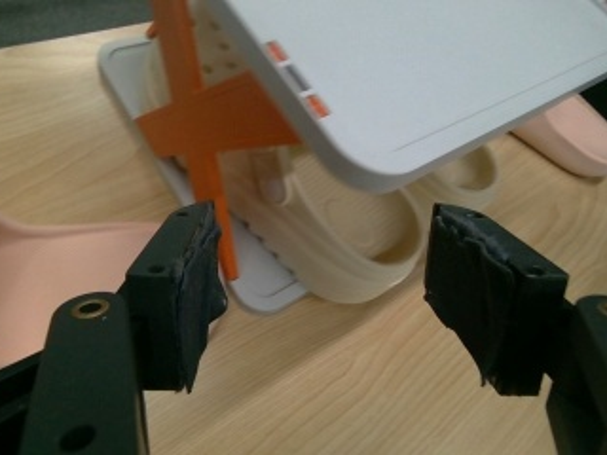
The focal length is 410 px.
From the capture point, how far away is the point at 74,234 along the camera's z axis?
238 millimetres

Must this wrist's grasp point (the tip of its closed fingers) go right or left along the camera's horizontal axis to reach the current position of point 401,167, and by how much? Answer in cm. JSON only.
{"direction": "right", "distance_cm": 2.9}

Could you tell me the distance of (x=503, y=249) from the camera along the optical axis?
0.082 m

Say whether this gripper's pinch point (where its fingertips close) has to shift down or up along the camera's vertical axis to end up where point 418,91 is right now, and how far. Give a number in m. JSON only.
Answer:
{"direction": "up", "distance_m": 0.056}

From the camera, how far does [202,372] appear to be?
24.9 cm

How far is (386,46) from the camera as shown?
0.173m

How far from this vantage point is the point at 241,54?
0.512 ft

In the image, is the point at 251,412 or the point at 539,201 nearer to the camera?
the point at 251,412

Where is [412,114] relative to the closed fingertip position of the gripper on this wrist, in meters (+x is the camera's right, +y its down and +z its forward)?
(0.037, -0.045, 0.045)

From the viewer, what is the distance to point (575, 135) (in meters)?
0.452

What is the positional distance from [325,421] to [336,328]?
2.40 inches

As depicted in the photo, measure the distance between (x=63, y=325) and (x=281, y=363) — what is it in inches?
8.55

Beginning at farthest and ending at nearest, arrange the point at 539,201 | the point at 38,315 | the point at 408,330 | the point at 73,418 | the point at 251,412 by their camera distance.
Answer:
the point at 539,201
the point at 408,330
the point at 251,412
the point at 38,315
the point at 73,418

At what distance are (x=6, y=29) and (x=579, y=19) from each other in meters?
1.358

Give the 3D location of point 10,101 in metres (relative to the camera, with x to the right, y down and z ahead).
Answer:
(-0.216, -0.093, 0.291)

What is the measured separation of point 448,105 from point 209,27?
0.114m

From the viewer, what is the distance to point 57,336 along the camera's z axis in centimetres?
6.2

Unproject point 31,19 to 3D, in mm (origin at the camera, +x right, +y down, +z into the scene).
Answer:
(-778, -594, 1129)

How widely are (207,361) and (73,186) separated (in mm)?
152

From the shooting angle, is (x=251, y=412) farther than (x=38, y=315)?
Yes

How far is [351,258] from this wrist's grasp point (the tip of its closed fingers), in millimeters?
138

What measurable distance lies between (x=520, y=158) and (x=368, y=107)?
1.204 feet

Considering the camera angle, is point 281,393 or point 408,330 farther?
point 408,330

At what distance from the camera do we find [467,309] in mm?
90

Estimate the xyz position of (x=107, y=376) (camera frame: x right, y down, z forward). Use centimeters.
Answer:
(-2.7, 2.1, 5.5)

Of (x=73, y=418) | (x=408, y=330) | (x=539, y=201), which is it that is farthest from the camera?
(x=539, y=201)

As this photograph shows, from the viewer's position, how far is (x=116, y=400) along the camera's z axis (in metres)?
0.051
